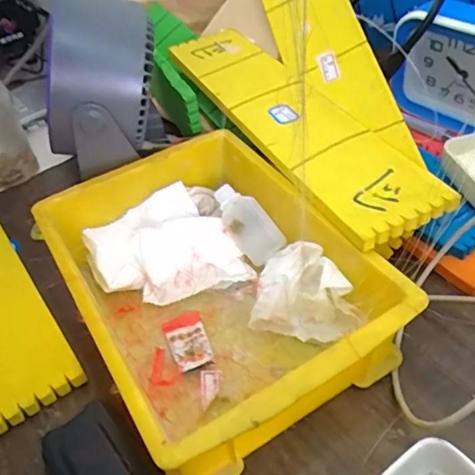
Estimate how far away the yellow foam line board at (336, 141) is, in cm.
44.2
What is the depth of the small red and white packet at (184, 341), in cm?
36.1
